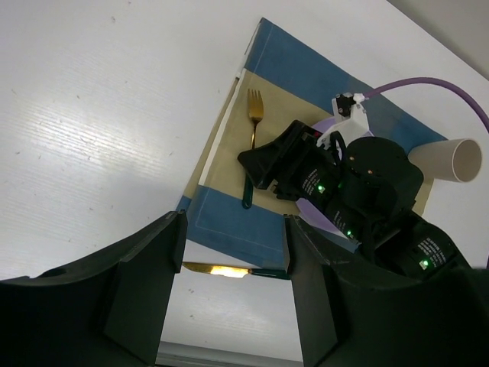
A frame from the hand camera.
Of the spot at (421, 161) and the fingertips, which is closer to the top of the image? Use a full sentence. The spot at (421, 161) is nearer the top of the image than the fingertips.
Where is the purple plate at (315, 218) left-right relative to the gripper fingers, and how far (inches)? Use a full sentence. To line the gripper up with the purple plate at (315, 218), it needs to move 4.9 inches right.
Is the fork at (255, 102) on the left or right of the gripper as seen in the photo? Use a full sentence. From the hand's current position, the fork at (255, 102) is to the right.
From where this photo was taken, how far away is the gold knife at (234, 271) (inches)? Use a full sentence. From the lens, the gold knife at (234, 271) is about 19.1 inches away.
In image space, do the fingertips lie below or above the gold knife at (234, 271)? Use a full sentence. In the image, the fingertips are above the gold knife at (234, 271).
